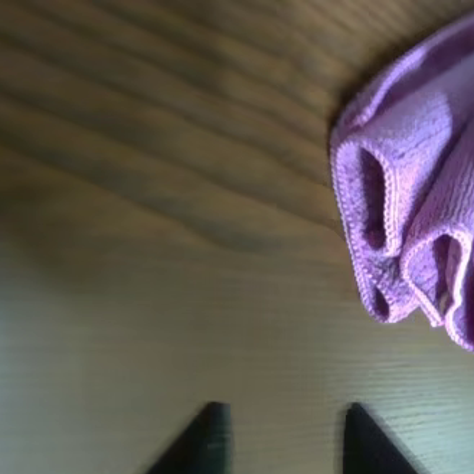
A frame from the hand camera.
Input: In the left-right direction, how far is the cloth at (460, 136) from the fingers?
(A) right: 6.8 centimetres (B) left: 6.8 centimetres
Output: A
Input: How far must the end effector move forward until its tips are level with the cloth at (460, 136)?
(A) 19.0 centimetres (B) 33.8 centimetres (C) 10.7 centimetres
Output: C
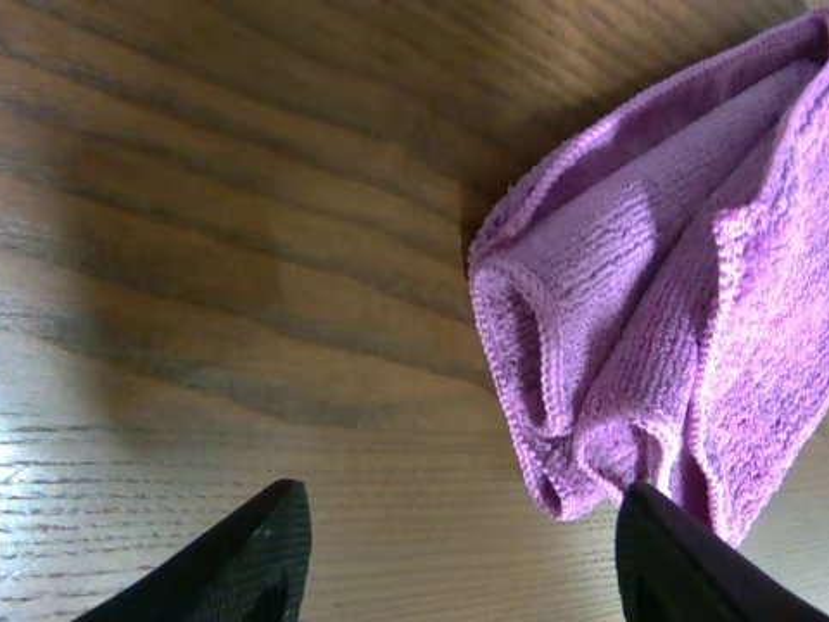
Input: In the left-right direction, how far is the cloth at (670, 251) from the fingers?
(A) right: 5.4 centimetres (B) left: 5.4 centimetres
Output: A
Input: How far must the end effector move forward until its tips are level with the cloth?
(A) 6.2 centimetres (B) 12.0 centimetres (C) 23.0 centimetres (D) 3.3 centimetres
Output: A
